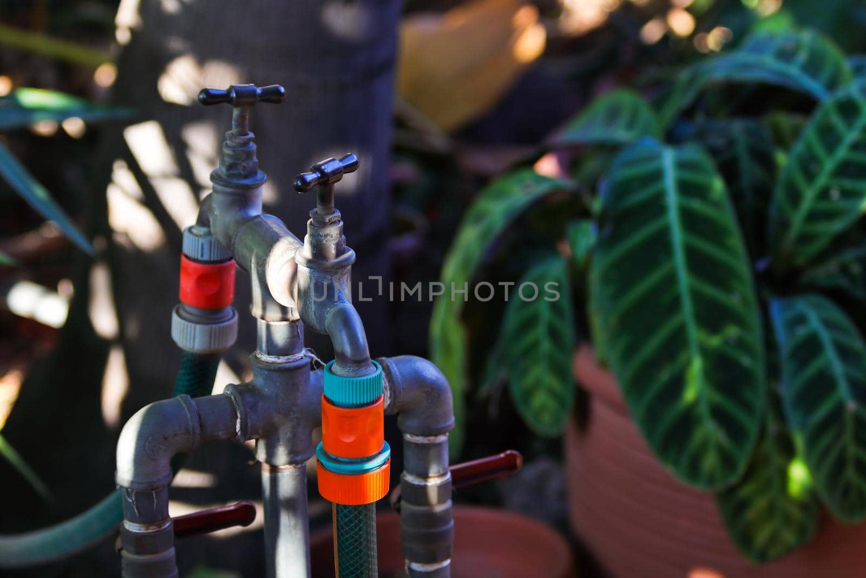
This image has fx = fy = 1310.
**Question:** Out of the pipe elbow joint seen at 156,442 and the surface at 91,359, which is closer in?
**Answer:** The nearer to the camera, of the pipe elbow joint seen at 156,442 and the surface at 91,359, is the pipe elbow joint seen at 156,442.

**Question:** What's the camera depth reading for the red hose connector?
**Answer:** The red hose connector appears at a camera distance of 31.9 inches.

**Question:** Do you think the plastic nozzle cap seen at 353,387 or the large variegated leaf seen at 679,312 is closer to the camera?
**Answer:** Between the plastic nozzle cap seen at 353,387 and the large variegated leaf seen at 679,312, the one that comes first in depth is the plastic nozzle cap.

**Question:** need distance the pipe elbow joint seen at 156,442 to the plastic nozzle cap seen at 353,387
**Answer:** The distance of the pipe elbow joint seen at 156,442 from the plastic nozzle cap seen at 353,387 is about 4.8 inches.

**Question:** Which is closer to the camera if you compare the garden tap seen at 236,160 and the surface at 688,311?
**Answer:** Weighing the garden tap seen at 236,160 against the surface at 688,311 for camera distance, the nearer is the garden tap seen at 236,160.

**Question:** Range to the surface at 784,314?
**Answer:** In camera coordinates, the surface at 784,314 has a depth of 47.0 inches.

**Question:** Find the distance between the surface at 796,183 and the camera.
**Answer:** From the lens, the surface at 796,183 is about 48.0 inches away.

